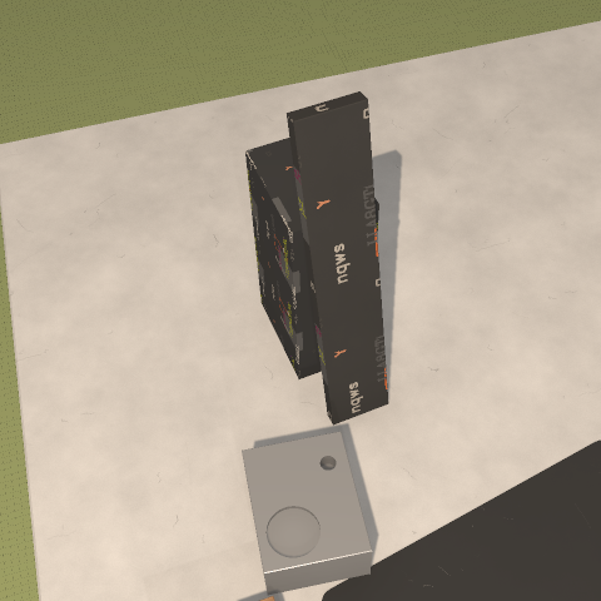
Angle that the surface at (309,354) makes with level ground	90°
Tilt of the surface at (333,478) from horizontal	0°
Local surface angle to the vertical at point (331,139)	12°
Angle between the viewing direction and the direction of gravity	37°
